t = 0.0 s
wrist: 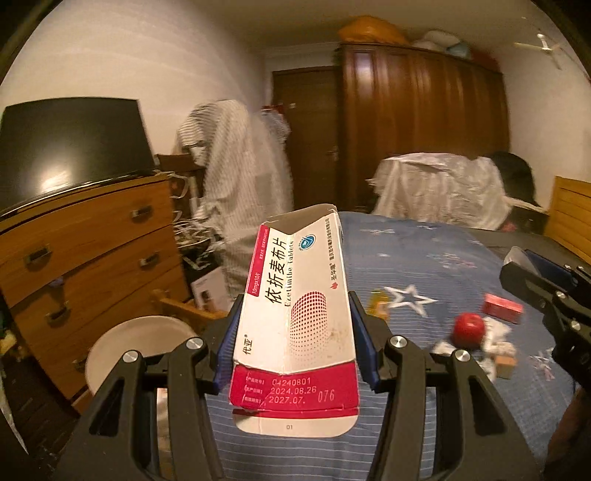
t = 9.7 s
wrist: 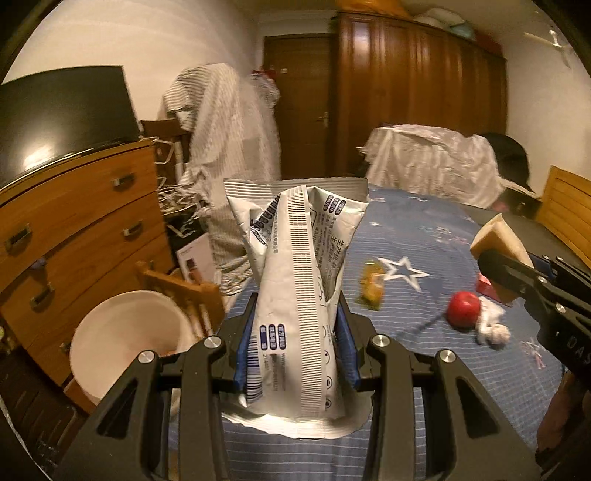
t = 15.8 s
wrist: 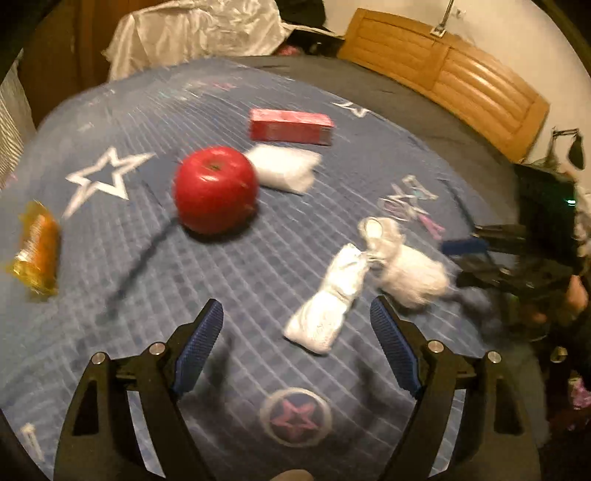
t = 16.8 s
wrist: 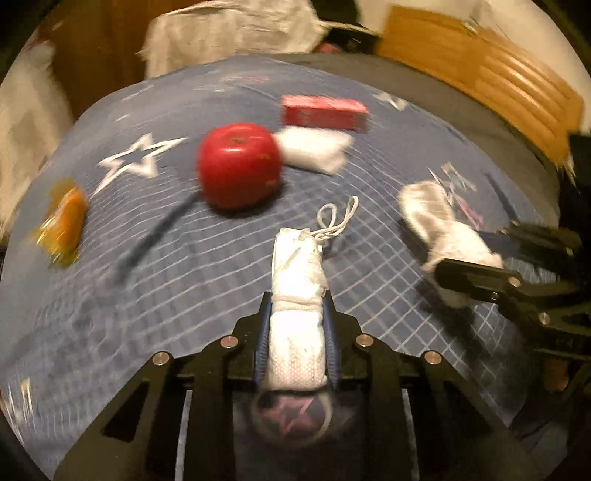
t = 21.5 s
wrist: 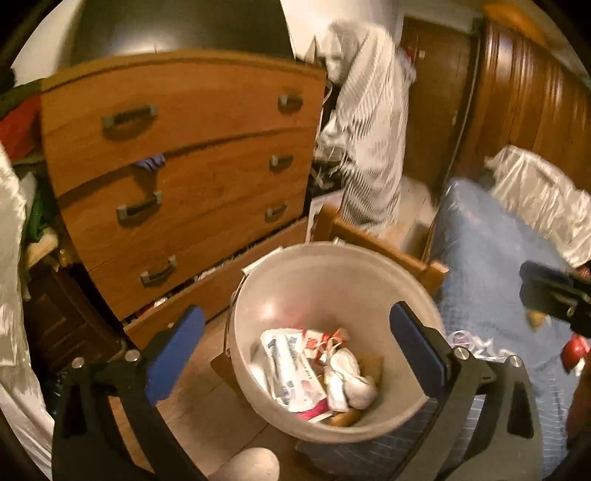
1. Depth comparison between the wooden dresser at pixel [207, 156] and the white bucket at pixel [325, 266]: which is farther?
wooden dresser
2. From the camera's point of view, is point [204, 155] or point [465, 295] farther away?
point [204, 155]
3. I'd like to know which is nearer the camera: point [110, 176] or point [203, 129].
point [110, 176]
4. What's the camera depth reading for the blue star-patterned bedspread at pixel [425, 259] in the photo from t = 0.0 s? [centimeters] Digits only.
73.6
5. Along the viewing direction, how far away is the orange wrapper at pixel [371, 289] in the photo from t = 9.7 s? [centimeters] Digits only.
39.9
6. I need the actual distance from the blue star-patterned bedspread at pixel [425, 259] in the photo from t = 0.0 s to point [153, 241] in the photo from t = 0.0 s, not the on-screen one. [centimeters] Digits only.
101.1
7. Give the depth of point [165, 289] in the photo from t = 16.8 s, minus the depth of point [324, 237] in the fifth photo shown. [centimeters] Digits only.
-27.6
